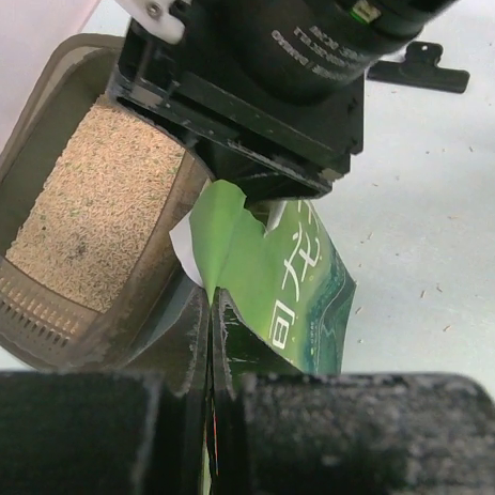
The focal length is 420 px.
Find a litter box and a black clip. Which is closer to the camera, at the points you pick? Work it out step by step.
Litter box: pixel (51, 331), depth ≈ 40.4 cm
Black clip: pixel (419, 72), depth ≈ 44.6 cm
Depths: 40.4 < 44.6
Closer: litter box
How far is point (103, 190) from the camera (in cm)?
51.6
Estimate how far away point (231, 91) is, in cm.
13.4
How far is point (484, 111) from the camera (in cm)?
42.6
